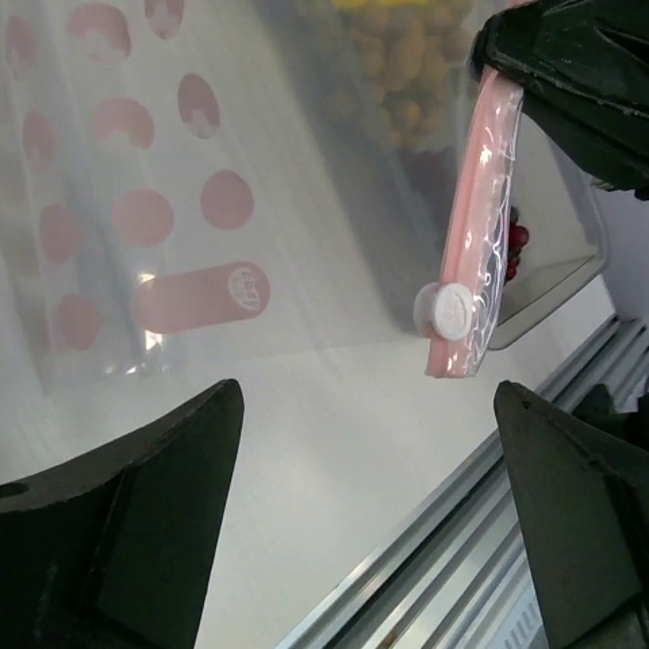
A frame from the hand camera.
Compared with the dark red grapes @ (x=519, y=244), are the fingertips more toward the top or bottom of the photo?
bottom
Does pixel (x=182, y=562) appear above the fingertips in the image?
no
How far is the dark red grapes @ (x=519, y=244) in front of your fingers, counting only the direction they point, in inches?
about 11.2 inches
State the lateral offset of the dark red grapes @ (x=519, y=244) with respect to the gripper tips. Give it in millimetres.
right 126 millimetres
